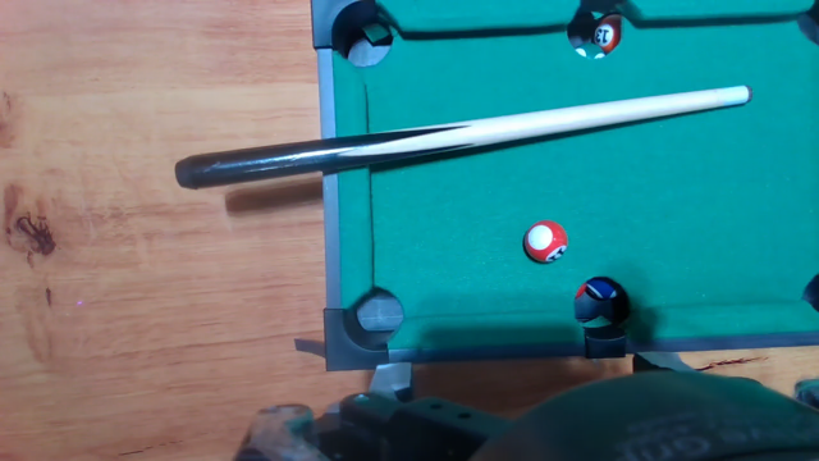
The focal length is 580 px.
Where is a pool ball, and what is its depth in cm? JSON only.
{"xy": [544, 238], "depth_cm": 34.9}
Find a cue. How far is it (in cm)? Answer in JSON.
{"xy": [220, 168], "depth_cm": 32.4}
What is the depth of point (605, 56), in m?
0.365
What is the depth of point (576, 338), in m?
0.356
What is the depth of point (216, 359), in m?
0.427
